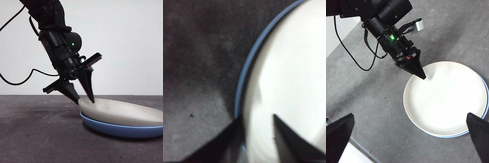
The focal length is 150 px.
The white plate at 307,74 within 0.06 metres of the fingers' ends? Yes or no? -> No.
